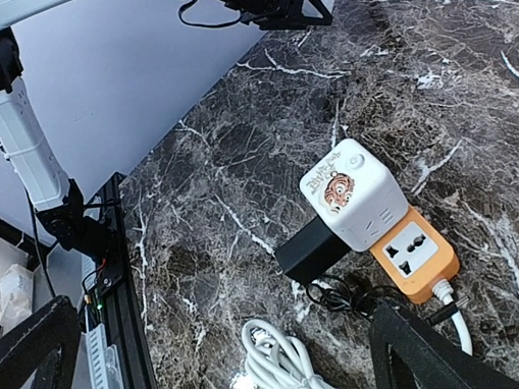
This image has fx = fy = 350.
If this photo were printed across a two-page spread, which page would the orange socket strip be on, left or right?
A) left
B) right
B

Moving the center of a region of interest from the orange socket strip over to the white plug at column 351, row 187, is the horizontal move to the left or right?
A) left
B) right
A

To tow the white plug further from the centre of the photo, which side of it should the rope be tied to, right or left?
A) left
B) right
B

